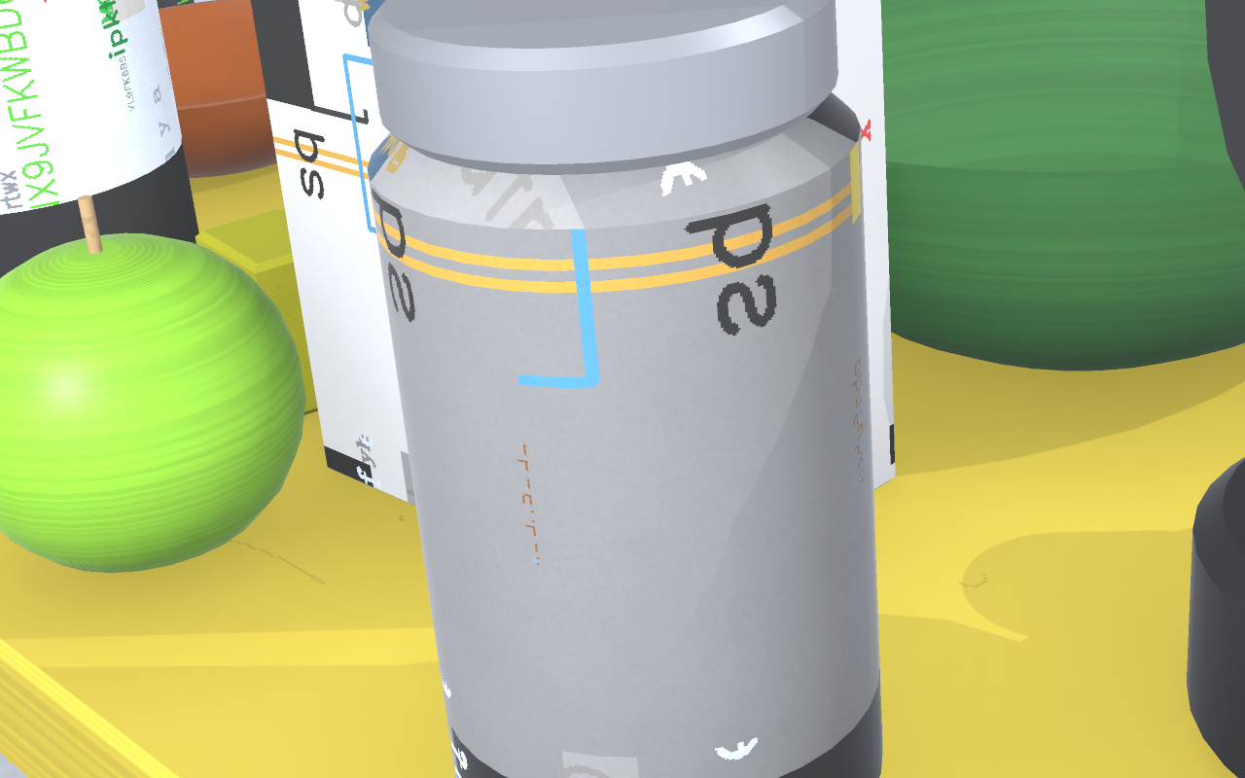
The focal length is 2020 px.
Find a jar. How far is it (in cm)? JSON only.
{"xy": [634, 382], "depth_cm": 23.9}
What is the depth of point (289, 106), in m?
0.370
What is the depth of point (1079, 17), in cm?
50.6
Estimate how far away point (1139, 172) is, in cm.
35.1
